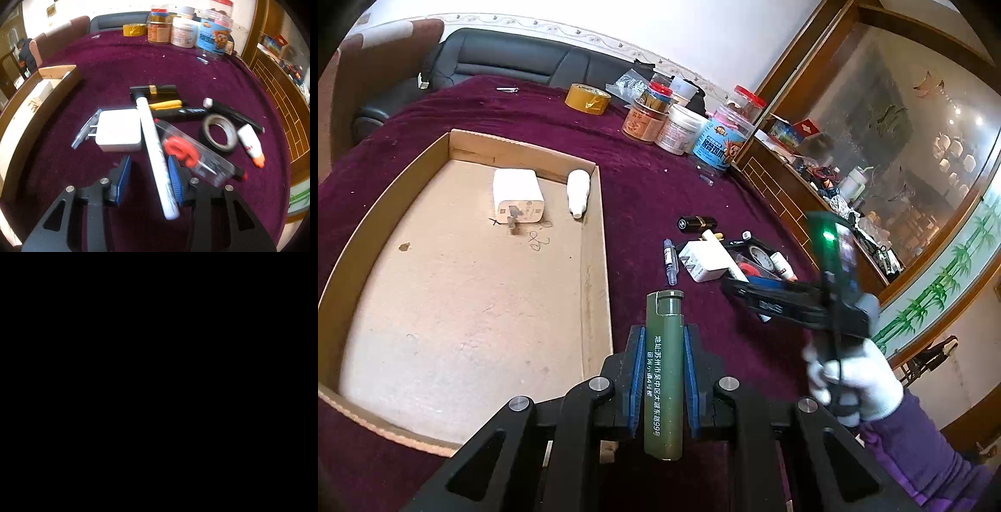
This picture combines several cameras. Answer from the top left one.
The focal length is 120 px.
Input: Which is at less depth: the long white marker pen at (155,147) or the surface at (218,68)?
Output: The long white marker pen at (155,147)
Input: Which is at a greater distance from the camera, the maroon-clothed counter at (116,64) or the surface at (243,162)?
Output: The maroon-clothed counter at (116,64)
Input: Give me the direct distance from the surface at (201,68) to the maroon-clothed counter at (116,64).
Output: 205 millimeters
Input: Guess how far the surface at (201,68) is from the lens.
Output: 249 millimeters
